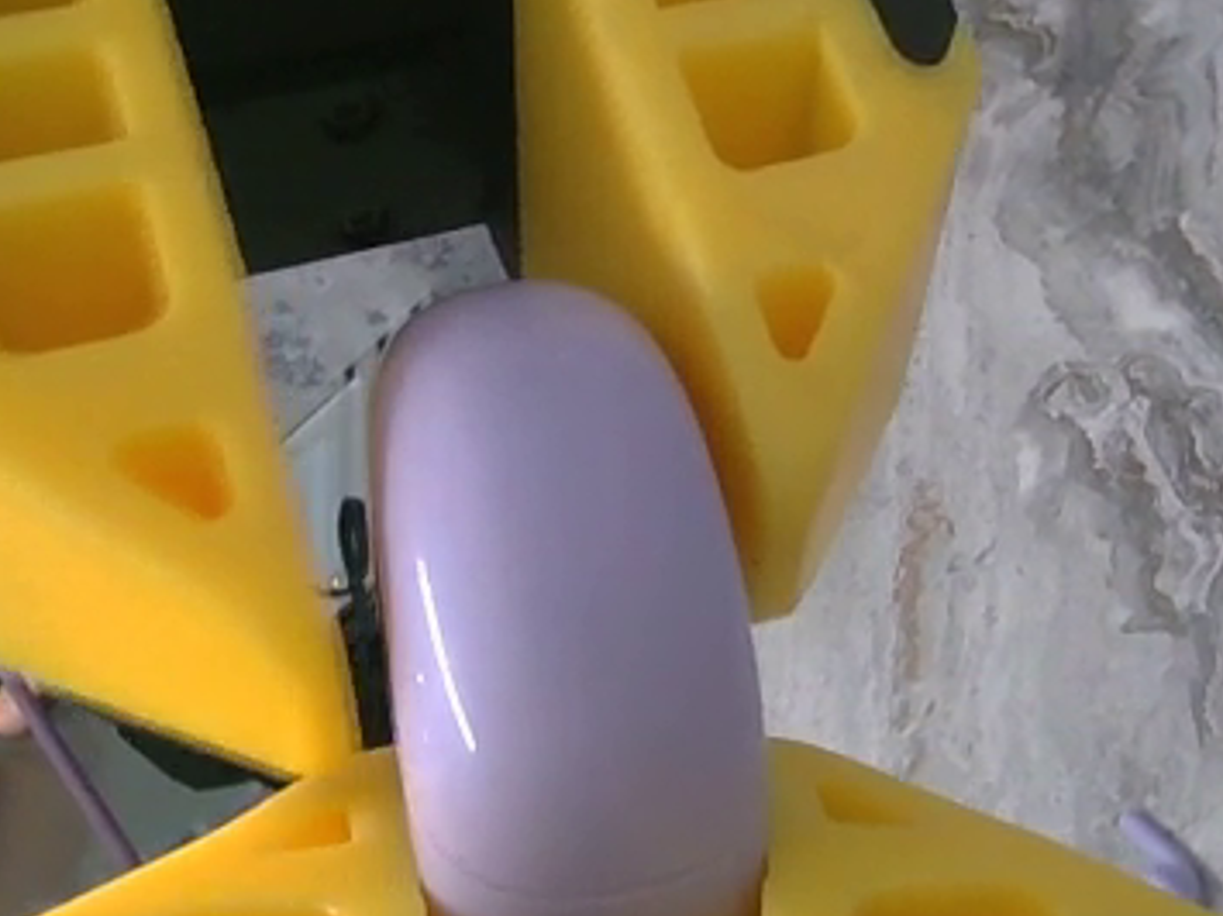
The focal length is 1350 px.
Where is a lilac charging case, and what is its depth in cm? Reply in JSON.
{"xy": [563, 659], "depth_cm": 6.7}
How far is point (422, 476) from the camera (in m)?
0.073
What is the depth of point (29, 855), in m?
0.761
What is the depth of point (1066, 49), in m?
0.530
